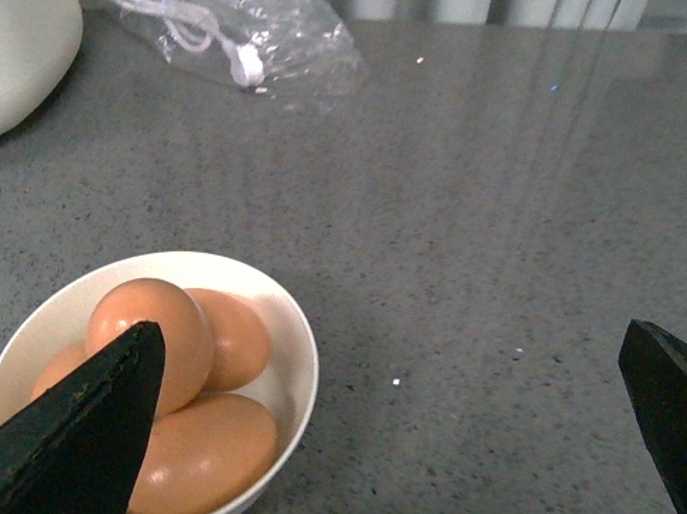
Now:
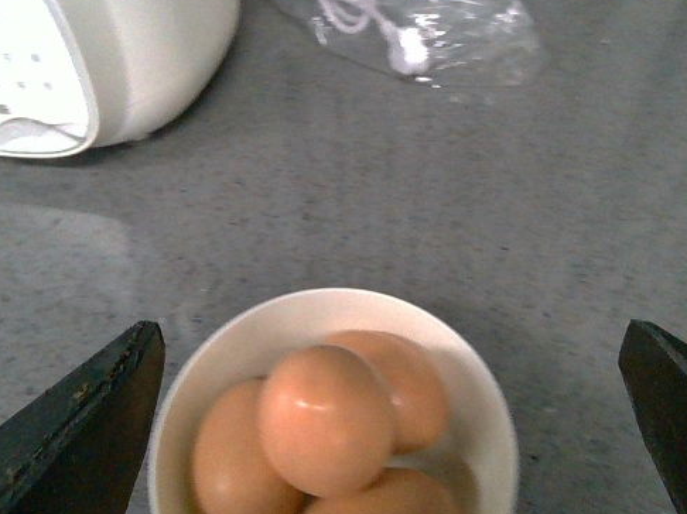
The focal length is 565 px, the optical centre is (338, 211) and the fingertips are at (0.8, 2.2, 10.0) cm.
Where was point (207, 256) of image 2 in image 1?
[50, 248]
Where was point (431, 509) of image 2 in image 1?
[247, 418]
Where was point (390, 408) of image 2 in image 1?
[216, 344]
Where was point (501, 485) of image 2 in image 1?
[308, 392]
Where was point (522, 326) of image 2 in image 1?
[342, 286]
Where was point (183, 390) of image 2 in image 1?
[15, 349]
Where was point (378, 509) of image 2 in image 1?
[198, 421]
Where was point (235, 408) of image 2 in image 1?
[67, 360]
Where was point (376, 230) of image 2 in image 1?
[216, 217]
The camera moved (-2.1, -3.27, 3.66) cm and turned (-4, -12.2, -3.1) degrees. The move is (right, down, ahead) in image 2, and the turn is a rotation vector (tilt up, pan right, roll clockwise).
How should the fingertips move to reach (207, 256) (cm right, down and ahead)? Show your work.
In image 1: (50, 248)
Lens distortion: small
With the camera's turn undone = (50, 248) rotated by (4, 12.2, 3.1) degrees = (188, 196)
Disparity in y = 196 - 256 = -60 px
Pixels from centre = 196 - 211 = -15 px
Depth = (focal length * move down - pixels from centre * move ahead) / disparity = (565 * (-3.27) - (-15) * 3.66) / (-60) = (-1847.55 - (-54.9)) / (-60) = -1792.65 / (-60) = 29.9 cm
Right of the camera = (x - centre x) * depth / focal length = (207 - 338) * 29.9 / 565 = -6.9 cm
Down from the camera = (y - centre y) * depth / focal length = (256 - 211) * 29.9 / 565 = 2.4 cm
From the fingertips = (right, down, depth) - fingertips = (-6.9, 2.4, 29.9) - (0.8, 2.2, 10.0) = (-7.7, 0.2, 19.9) cm
If I closed now, would that point be between the fingertips? no
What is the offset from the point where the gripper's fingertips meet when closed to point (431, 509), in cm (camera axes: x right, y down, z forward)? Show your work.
In image 1: (247, 418)
Lens distortion: small
With the camera's turn undone = (247, 418) rotated by (4, 12.2, 3.1) degrees = (359, 370)
Disparity in y = 370 - 509 = -139 px
Pixels from centre = 370 - 211 = 159 px
Depth = (focal length * move down - pixels from centre * move ahead) / disparity = (565 * (-3.27) - 159 * 3.66) / (-139) = (-1847.55 - 581.94) / (-139) = -2429.49 / (-139) = 17.5 cm
Right of the camera = (x - centre x) * depth / focal length = (431 - 338) * 17.5 / 565 = 2.9 cm
Down from the camera = (y - centre y) * depth / focal length = (509 - 211) * 17.5 / 565 = 9.2 cm
From the fingertips = (right, down, depth) - fingertips = (2.9, 9.2, 17.5) - (0.8, 2.2, 10.0) = (2.1, 7.0, 7.5) cm
If I closed now, would that point be between the fingertips? no
